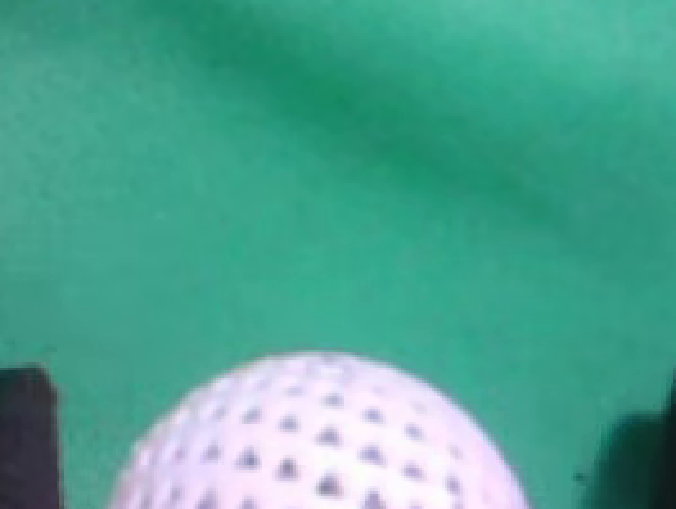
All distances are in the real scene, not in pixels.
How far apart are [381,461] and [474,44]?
4.7 centimetres

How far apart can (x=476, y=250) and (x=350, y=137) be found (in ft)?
0.058

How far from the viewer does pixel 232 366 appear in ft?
0.444

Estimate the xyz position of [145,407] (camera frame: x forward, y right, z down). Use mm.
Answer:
(137, -20, 16)

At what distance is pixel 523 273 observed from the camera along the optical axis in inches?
5.22

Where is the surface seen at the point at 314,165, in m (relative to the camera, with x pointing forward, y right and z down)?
(0.131, -0.002, -0.009)

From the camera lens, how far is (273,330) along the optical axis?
135 mm

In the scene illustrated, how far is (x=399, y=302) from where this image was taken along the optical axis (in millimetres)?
134

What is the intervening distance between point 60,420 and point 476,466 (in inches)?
1.96

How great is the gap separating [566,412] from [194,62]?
0.176 ft

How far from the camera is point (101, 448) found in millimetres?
138

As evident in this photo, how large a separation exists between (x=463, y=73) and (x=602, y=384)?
0.036 meters

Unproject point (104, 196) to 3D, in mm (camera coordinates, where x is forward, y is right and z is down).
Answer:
(132, -24, -6)

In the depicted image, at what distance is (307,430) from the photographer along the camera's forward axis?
0.101 meters

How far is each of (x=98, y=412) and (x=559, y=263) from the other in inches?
2.02

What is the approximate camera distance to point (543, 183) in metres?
0.131

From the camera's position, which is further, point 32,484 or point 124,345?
point 124,345

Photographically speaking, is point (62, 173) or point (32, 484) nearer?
point (32, 484)

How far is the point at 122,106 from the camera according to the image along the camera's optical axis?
130 mm

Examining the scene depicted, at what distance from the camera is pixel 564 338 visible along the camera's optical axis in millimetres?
134
